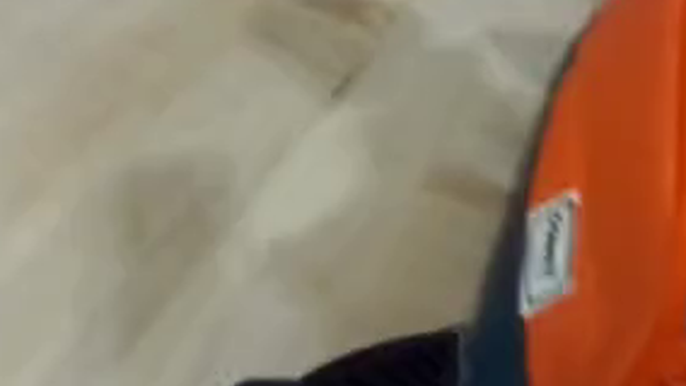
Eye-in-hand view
Input: In terms of distance to the camera, which is greater: the spot at pixel (641, 225) or the spot at pixel (510, 39)? Answer in a sentence.
Output: Depth comparison of the spot at pixel (641, 225) and the spot at pixel (510, 39): the farther is the spot at pixel (510, 39).
Input: In terms of distance to the camera, which is greater: the spot at pixel (295, 10) or the spot at pixel (382, 247)? Answer in a sentence.
Output: Depth comparison of the spot at pixel (295, 10) and the spot at pixel (382, 247): the farther is the spot at pixel (295, 10).
Input: distance camera the spot at pixel (88, 170)
(Unit: m) Round it. Answer in a sentence.
Output: From where the picture was taken, the spot at pixel (88, 170) is about 0.31 metres away.
Input: Work out how far the spot at pixel (158, 186) is from the camera's viewpoint. (Unit: m) Round it. Answer in a sentence.
Output: Relative to the camera, the spot at pixel (158, 186) sits at a depth of 0.31 metres.
Input: Measure the straight-line distance from the spot at pixel (510, 39) to the spot at pixel (641, 225). (Unit: m) Round it. Answer in a sentence.
Output: The Euclidean distance from the spot at pixel (510, 39) to the spot at pixel (641, 225) measures 0.18 metres.
Input: distance from camera to the spot at pixel (13, 230)? (Unit: m) Round it. Answer in a sentence.
Output: The image puts the spot at pixel (13, 230) at a depth of 0.29 metres.
Input: Measure how far the spot at pixel (88, 170) and the spot at pixel (13, 230) are from each other. (Unit: m) Round it. Answer in a sentence.
Output: The direct distance between the spot at pixel (88, 170) and the spot at pixel (13, 230) works out to 0.03 metres.
